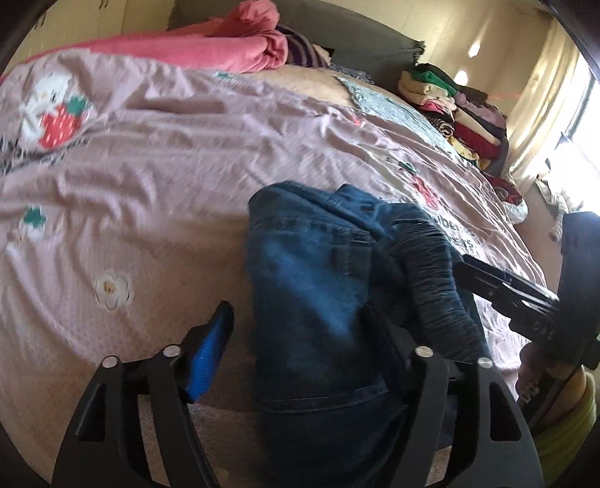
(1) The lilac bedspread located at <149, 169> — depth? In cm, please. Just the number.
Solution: 17.7
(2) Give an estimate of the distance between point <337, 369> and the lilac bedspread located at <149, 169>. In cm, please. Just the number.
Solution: 22.0
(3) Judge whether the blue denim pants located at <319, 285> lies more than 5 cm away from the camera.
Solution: Yes.
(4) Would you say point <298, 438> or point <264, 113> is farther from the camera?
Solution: point <264, 113>
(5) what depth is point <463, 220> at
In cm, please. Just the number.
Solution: 32.8
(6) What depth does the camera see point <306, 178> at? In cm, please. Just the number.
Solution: 23.4
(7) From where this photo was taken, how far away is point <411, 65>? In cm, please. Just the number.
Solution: 132.6
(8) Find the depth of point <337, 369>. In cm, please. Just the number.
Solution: 8.4
